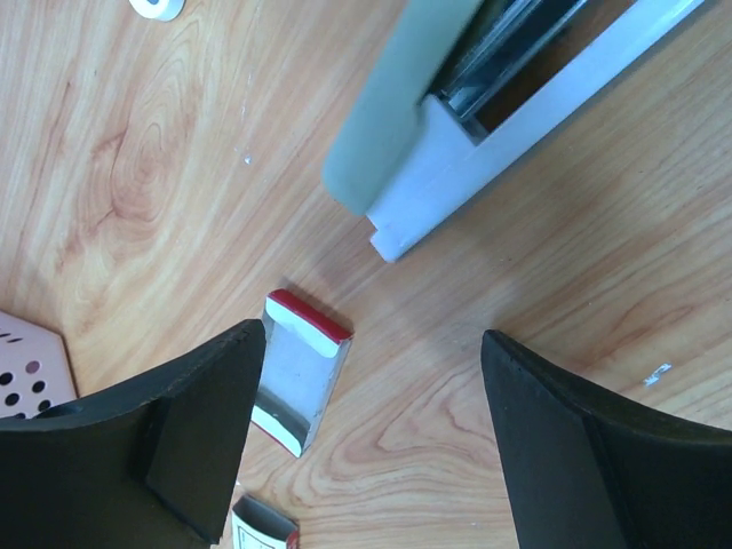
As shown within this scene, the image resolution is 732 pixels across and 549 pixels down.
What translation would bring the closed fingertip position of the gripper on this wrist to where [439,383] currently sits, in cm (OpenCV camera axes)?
(2.6, 2.1, 1.9)

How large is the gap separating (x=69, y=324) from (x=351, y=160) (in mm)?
273

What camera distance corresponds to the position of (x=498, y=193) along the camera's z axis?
0.137m

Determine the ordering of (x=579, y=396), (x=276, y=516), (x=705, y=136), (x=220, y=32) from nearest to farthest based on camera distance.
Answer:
(x=579, y=396), (x=705, y=136), (x=220, y=32), (x=276, y=516)

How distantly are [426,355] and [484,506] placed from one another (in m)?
0.066

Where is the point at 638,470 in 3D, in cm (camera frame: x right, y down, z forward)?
(3.6, 2.6, 6.0)

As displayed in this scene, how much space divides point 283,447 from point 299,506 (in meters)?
0.048

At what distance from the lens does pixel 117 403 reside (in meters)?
0.078

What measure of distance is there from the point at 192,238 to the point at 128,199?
0.156 feet

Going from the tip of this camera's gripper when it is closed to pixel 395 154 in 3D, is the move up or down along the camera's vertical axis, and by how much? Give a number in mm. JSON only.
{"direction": "up", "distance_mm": 52}

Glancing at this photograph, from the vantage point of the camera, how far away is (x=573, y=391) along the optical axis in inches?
3.55

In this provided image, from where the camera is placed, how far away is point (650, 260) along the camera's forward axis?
12.2 centimetres

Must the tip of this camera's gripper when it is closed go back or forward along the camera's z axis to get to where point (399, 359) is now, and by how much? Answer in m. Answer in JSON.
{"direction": "forward", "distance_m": 0.025}

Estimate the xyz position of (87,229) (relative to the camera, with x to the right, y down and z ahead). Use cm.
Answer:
(-16.5, -2.8, 25.5)

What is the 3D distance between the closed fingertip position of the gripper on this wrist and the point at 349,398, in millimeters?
56

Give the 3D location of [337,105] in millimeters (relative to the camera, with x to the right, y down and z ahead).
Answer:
(-12, -60, 155)

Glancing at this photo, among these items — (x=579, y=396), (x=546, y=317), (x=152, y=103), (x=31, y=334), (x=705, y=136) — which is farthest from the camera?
(x=31, y=334)

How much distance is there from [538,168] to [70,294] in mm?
295

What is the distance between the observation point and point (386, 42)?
14.1 centimetres

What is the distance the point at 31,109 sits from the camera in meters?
0.247

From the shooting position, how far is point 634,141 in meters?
0.116

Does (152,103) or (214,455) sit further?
(152,103)

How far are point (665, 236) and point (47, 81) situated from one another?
290mm

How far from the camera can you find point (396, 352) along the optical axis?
17.4cm

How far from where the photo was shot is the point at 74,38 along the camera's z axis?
0.212 metres

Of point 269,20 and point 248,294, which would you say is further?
point 248,294

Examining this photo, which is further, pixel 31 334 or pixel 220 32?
pixel 31 334
